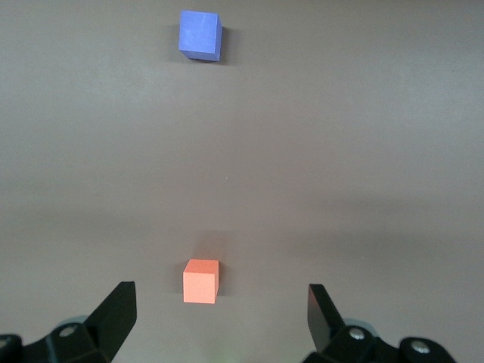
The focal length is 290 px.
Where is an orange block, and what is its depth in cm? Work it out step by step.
Location: (202, 282)
Edge pixels: (201, 259), (201, 303)
Apparent span = 303 - 259 = 44 px
Actual span ≈ 8.3 cm
Distance from the camera = focal length * actual span / apparent span = 290 * 8.3 / 44 = 54.7 cm
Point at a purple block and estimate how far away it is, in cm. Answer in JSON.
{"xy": [200, 34], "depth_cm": 46.4}
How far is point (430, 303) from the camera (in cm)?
60.5
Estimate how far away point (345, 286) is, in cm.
60.4
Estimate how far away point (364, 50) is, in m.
0.513
